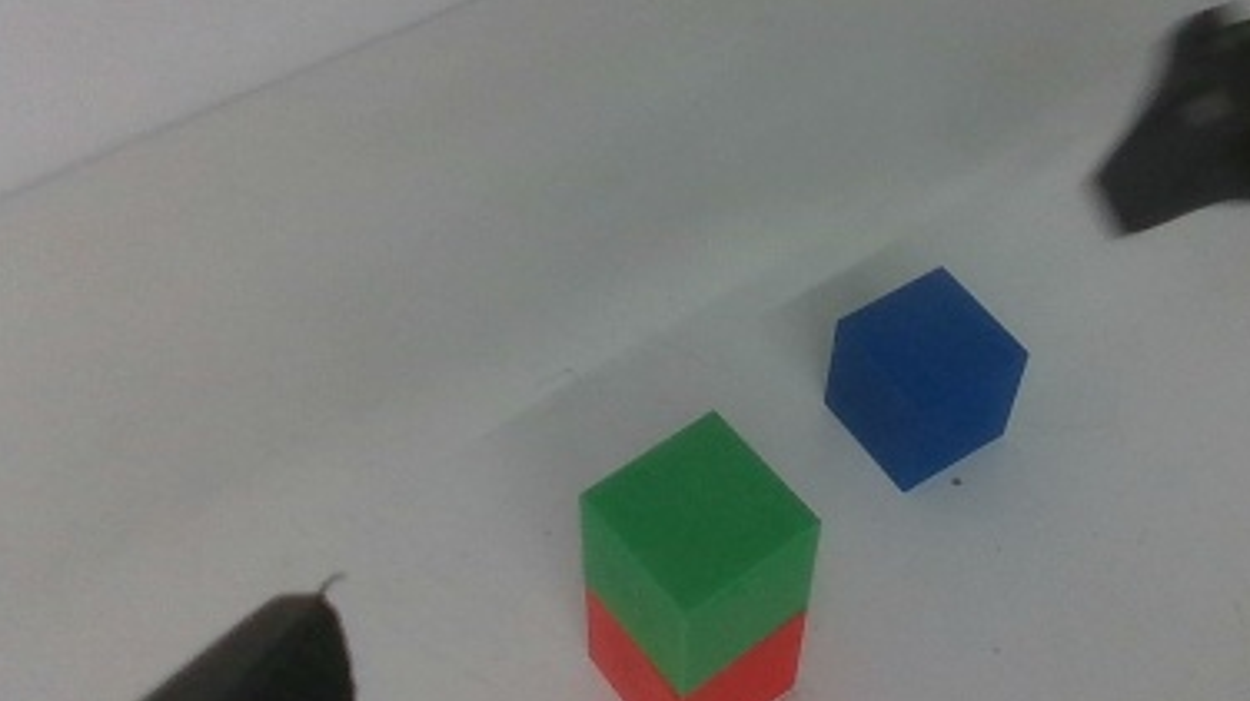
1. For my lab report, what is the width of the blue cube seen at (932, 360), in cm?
6.6 cm
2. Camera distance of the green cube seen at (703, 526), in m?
0.416 m
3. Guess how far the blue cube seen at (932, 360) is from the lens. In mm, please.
527 mm
